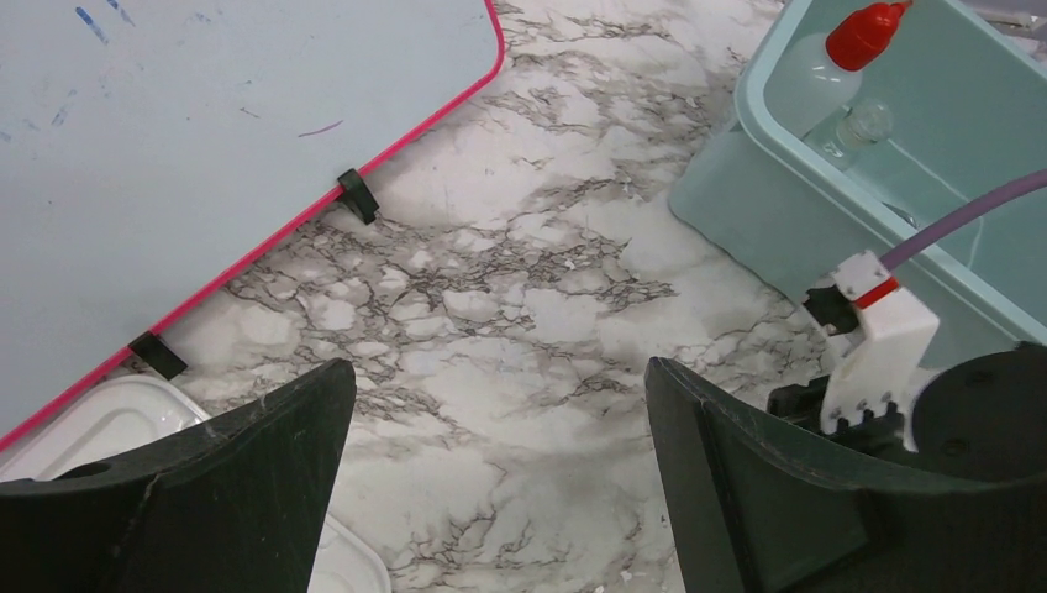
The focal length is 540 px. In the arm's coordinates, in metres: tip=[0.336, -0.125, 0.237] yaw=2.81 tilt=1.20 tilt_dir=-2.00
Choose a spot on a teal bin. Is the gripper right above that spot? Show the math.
Teal bin: at (794, 213)
Where the gripper would land: (430, 432)
Error right in the image ~ 0.219 m
Error up in the image ~ 0.137 m
Image right, in the arm's axes = (cos(yaw), sin(yaw)) = (cos(2.81), sin(2.81)) = (-0.946, 0.326)
Image up, in the arm's axes = (-sin(yaw), cos(yaw)) = (-0.326, -0.946)
Move = error right * image right + error up * image up = 0.219 * (-0.946, 0.326) + 0.137 * (-0.326, -0.946) = (-0.252, -0.058) m
Goal = tip + move = (0.336, -0.125) + (-0.252, -0.058) = (0.084, -0.183) m
Length of the move = sqrt((-0.252)**2 + (-0.058)**2) = 0.259 m
Lined up (within 0.02 m)? 0.259 >= 0.02, so no
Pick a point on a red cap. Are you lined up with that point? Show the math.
Red cap: at (859, 40)
Where the gripper would land: (430, 432)
Error right in the image ~ 0.257 m
Error up in the image ~ 0.250 m
Image right, in the arm's axes = (cos(yaw), sin(yaw)) = (cos(2.81), sin(2.81)) = (-0.946, 0.326)
Image up, in the arm's axes = (-sin(yaw), cos(yaw)) = (-0.326, -0.946)
Move = error right * image right + error up * image up = 0.257 * (-0.946, 0.326) + 0.250 * (-0.326, -0.946) = (-0.325, -0.153) m
Goal = tip + move = (0.336, -0.125) + (-0.325, -0.153) = (0.011, -0.278) m
Length of the move = sqrt((-0.325)**2 + (-0.153)**2) = 0.359 m
Lined up (within 0.02 m)? 0.359 >= 0.02, so no
